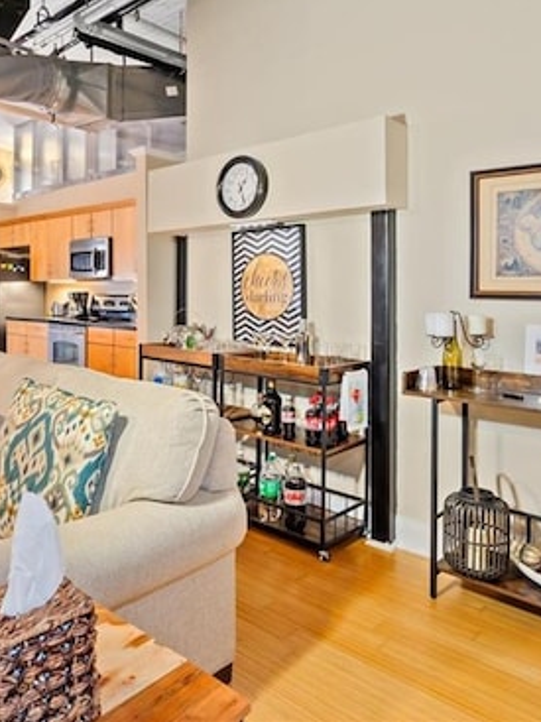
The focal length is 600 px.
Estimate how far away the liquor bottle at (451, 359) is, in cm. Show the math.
Endpoints: (452, 336), (452, 390)
Real size ≈ 25.4 cm
Apparent size = 390 − 336 = 54 px
Depth = focal length × real size / apparent size = 600 × 25.4 / 54 = 282.2 cm
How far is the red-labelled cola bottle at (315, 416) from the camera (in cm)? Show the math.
Endpoints: (317, 393), (312, 446)
Real size ≈ 28.3 cm
Apparent size = √((317 − 312)² + (446 − 393)²) = 53 px
Depth = focal length × real size / apparent size = 600 × 28.3 / 53 = 320.4 cm
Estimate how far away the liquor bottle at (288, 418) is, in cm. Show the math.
Endpoints: (288, 395), (288, 441)
Real size ≈ 26.9 cm
Apparent size = 441 − 395 = 46 px
Depth = focal length × real size / apparent size = 600 × 26.9 / 46 = 350.9 cm
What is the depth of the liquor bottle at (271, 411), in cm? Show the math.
Endpoints: (271, 382), (271, 435)
Real size ≈ 30.8 cm
Apparent size = 435 − 382 = 53 px
Depth = focal length × real size / apparent size = 600 × 30.8 / 53 = 348.7 cm
